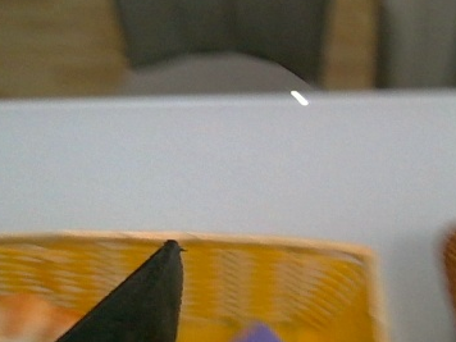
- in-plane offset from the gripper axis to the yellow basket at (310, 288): Right: 7 mm; down: 197 mm.
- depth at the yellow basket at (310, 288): 365 mm.
